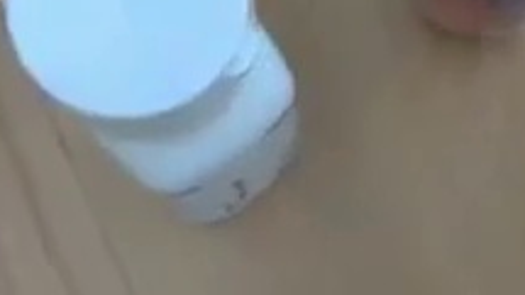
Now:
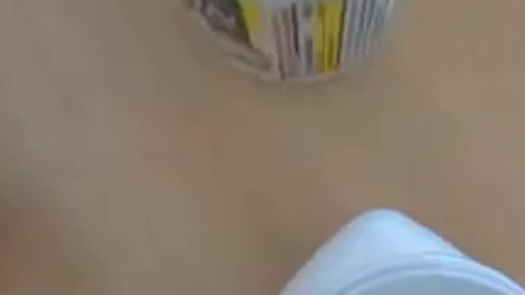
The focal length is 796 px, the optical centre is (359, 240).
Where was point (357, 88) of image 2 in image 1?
out of view
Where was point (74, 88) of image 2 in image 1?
[499, 276]
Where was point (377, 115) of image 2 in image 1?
out of view
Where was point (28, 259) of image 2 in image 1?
out of view
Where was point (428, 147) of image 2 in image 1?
out of view
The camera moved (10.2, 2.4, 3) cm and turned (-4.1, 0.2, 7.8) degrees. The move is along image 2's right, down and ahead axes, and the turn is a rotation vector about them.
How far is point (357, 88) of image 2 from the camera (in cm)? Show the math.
Match in image 1: out of view, so can't triangulate
Depth by eye ~ 18.6 cm
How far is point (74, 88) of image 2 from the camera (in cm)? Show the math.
Match in image 1: (499, 276)
Lens distortion: small
Without the rotation = (499, 276) rotated by (4.1, -0.2, -7.8) degrees = (496, 200)
Disparity in x = 496 - 74 = 422 px
Pixels from centre = 496 - 359 = 137 px
Depth = (focal length * move right - pixels from centre * move ahead) / disparity = (796 * 10.2 - 137 * 3) / 422 = (8119.2 - 411) / 422 = 7708.2 / 422 = 18.3 cm
